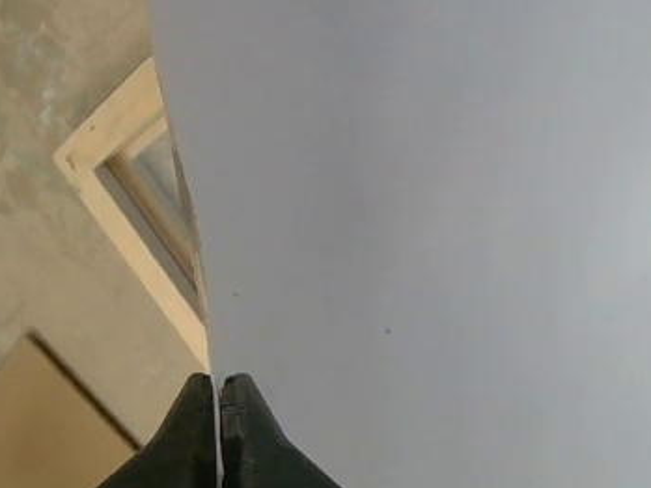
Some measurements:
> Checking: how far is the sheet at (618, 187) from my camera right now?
Its depth is about 22.2 cm.
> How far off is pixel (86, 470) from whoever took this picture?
42.5 cm from the camera.
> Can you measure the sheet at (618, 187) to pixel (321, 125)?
roughly 7.9 cm
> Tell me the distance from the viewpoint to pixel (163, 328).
It's about 34.7 cm away.
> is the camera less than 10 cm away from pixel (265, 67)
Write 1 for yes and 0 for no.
0
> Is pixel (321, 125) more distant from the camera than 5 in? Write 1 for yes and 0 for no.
1
